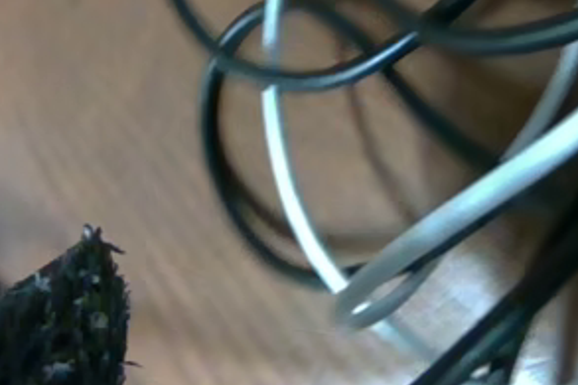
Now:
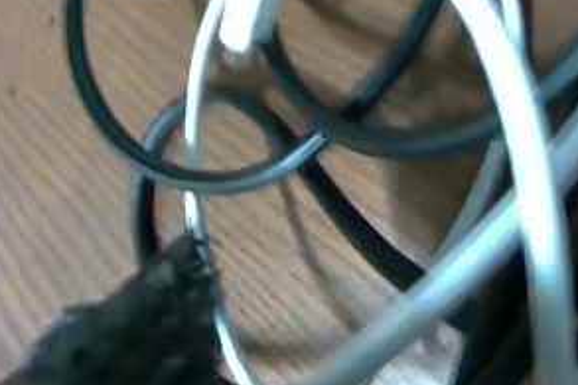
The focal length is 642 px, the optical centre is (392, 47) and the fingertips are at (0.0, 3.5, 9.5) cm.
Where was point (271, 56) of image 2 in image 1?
out of view
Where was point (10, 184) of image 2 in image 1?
[73, 87]
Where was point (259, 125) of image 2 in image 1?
[335, 34]
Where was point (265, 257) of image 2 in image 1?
[331, 158]
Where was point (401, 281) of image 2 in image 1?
[481, 167]
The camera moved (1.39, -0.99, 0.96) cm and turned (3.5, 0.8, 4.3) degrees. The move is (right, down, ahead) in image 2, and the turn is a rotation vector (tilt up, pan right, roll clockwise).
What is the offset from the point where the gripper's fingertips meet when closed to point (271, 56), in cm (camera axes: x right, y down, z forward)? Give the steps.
Match in image 1: out of view, so can't triangulate
Depth ≈ 13.0 cm
Right of the camera = (x − centre x) × depth / focal length = (271 − 392) × 13.0 / 642 = -2.5 cm
Down from the camera = (y − centre y) × depth / focal length = (56 − 47) × 13.0 / 642 = 0.2 cm
Offset = (right, down, depth) − fingertips = (-2.5, 0.2, 13.0) − (0.0, 3.5, 9.5) = (-2.5, -3.3, 3.5) cm
If I closed now, would that point be between the fingertips? no
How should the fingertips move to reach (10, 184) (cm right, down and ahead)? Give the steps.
Match in image 1: (73, 87)
Lens distortion: small
With the camera's turn undone = (73, 87) rotated by (-3.5, -0.8, -4.3) degrees = (65, 152)
Shift in x = 65 − 10 = 55 px
Pixels from centre = 65 − 392 = -327 px
Depth = (focal length × move right − pixels from centre × move ahead) / shift = (642 × 1.39 − (-327) × 0.96) / 55 = (892.38 − (-313.92)) / 55 = 1206.3 / 55 = 21.9 cm
Right of the camera = (x − centre x) × depth / focal length = (10 − 392) × 21.9 / 642 = -13.0 cm
Down from the camera = (y − centre y) × depth / focal length = (184 − 47) × 21.9 / 642 = 4.7 cm
Offset = (right, down, depth) − fingertips = (-13.0, 4.7, 21.9) − (0.0, 3.5, 9.5) = (-13.0, 1.2, 12.4) cm
If I closed now, would that point be between the fingertips? no
